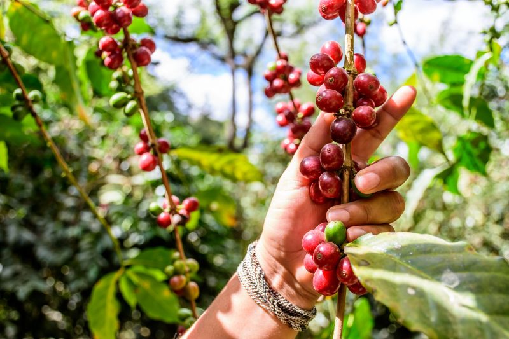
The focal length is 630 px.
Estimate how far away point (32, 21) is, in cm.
59.6
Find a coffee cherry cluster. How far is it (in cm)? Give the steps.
Pixel: (329, 259)
Edge pixels: (317, 226), (338, 289)
Size in pixels = √((338 − 317)² + (289 − 226)²) = 66 px
Actual size ≈ 4.0 cm
Depth = focal length × actual size / size in pixels = 630 × 4.0 / 66 = 38.2 cm
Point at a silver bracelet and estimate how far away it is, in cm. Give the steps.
Pixel: (269, 294)
Edge pixels: (240, 262), (305, 329)
Size in pixels = √((305 − 240)² + (329 − 262)²) = 93 px
Actual size ≈ 7.6 cm
Depth = focal length × actual size / size in pixels = 630 × 7.6 / 93 = 51.5 cm
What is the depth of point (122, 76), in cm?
53.7
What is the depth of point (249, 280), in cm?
51.7
